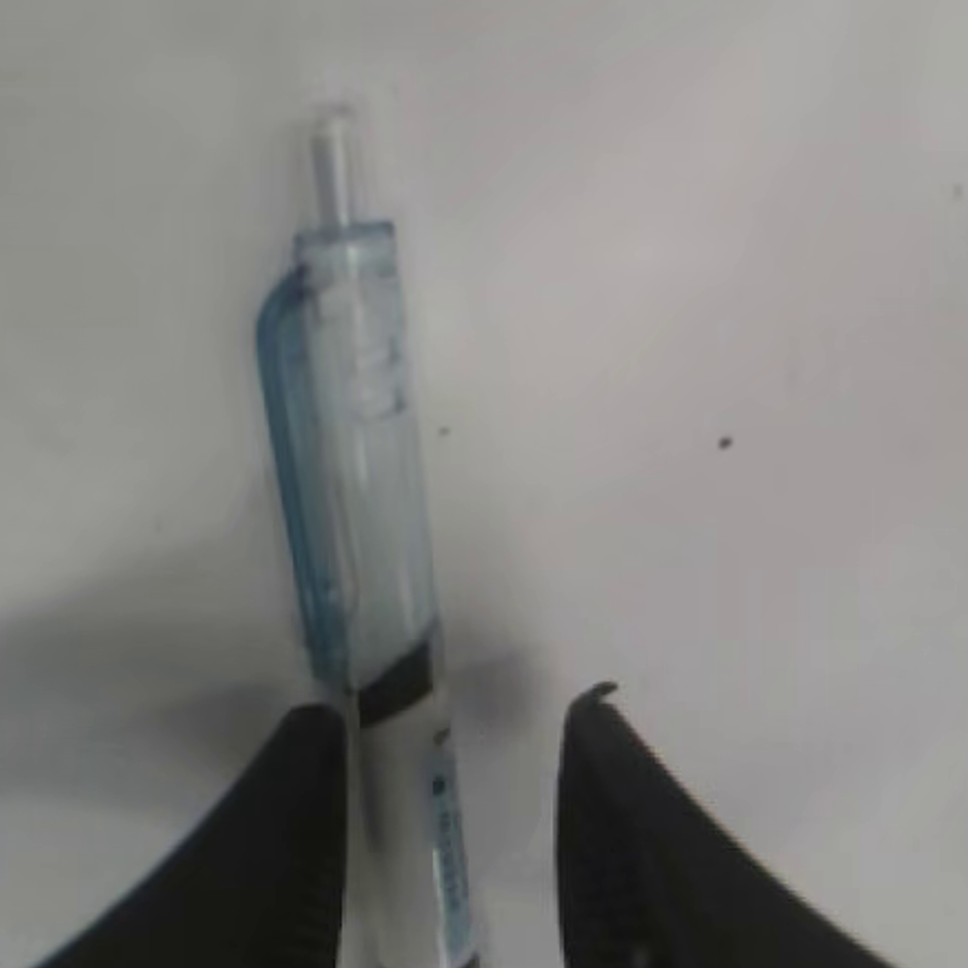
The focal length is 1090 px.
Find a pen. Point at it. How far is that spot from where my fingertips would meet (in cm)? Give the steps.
Where the fingertips would meet: pixel (454, 784), depth ≈ 12.0 cm
Pen: pixel (331, 320), depth ≈ 10.9 cm
Ahead = object depth - fingertip depth = 10.9 - 12.0 = -1.1 cm
Right of the fingertips ≈ -1.2 cm
Down from the fingertips ≈ -4.9 cm
Total distance = sqrt(ahead^2 + right^2 + down^2) = sqrt((-1.1)^2 + (-1.2)^2 + (-4.9)^2) = 5.2 cm
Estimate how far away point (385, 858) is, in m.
0.121
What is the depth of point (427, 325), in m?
0.117
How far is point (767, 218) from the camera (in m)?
0.121
